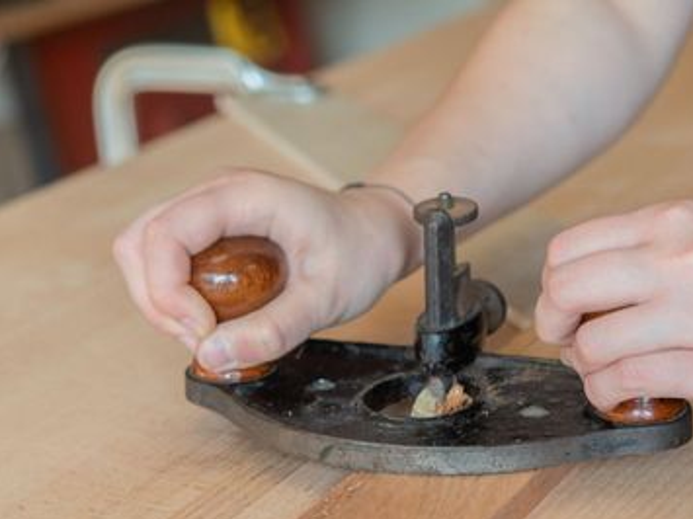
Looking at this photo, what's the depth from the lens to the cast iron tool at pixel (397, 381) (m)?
Looks like 0.882 meters.
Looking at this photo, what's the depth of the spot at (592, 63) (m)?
Looks like 1.002 meters.
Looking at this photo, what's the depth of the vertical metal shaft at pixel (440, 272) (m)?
Looks like 0.864 meters.
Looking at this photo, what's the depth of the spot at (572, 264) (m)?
Looks like 0.802 meters.
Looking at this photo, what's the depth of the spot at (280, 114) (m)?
Looks like 1.269 meters.
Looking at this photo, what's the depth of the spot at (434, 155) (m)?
Looks like 0.972 meters.
